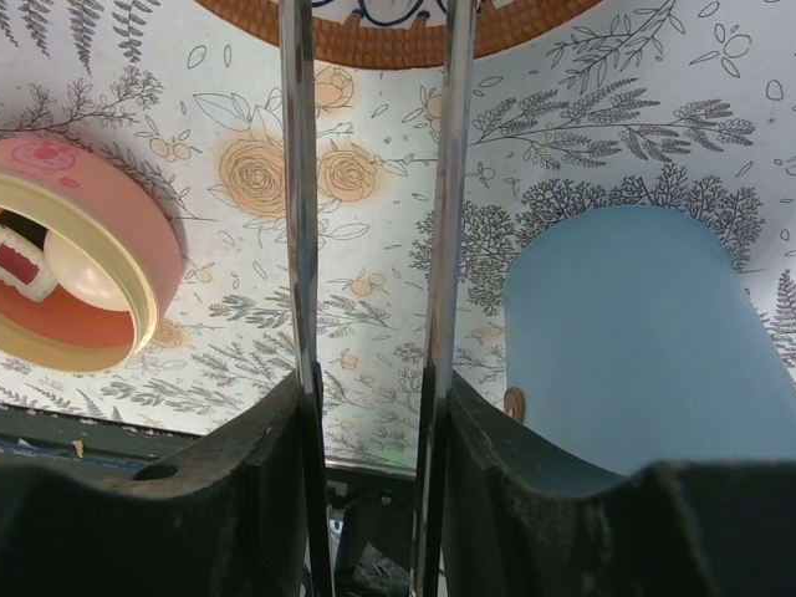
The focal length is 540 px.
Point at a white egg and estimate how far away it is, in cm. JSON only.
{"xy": [80, 274], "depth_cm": 24.7}
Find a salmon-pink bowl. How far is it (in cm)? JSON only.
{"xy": [32, 177], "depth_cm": 22.2}
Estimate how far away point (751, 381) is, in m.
0.167
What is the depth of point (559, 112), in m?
0.211
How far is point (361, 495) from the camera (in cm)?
41.5
